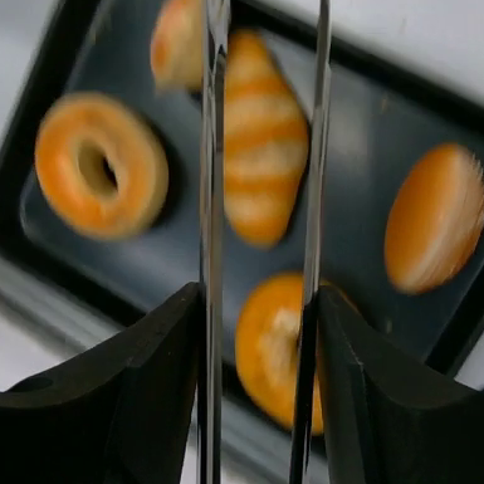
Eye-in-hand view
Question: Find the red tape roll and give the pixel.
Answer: There isn't a red tape roll in this view.

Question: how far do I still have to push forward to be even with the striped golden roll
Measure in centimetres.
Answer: 14.8 centimeters more.

